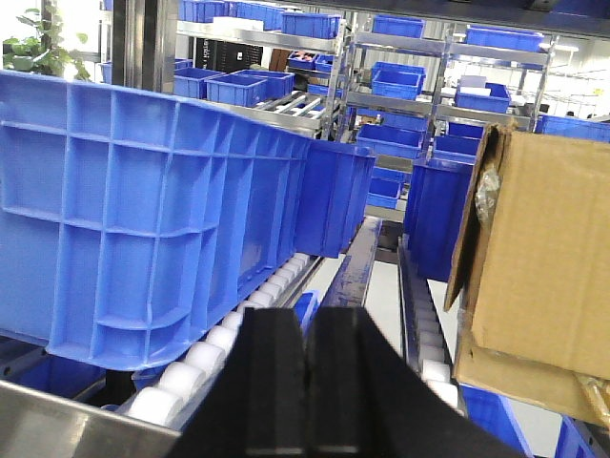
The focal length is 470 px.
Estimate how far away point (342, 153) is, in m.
0.71
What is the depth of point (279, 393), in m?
0.08
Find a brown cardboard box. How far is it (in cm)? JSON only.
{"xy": [534, 259], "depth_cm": 36.7}
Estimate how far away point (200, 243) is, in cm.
34.0
